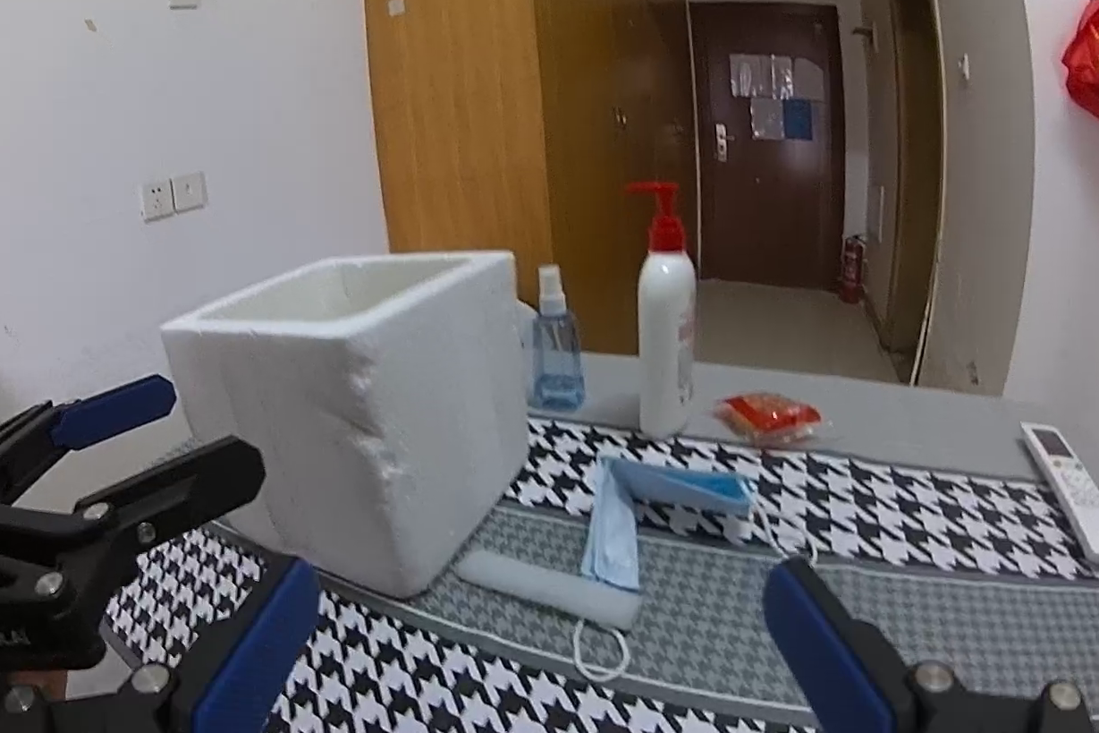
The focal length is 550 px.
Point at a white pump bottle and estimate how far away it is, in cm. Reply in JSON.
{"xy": [664, 333], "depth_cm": 39.5}
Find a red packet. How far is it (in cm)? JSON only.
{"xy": [772, 417], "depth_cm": 40.5}
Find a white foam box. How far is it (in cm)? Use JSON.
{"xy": [361, 421], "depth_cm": 24.3}
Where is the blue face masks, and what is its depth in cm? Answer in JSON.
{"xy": [616, 532], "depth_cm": 31.2}
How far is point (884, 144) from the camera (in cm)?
234.9
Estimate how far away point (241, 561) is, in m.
0.33
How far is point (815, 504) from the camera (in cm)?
33.8
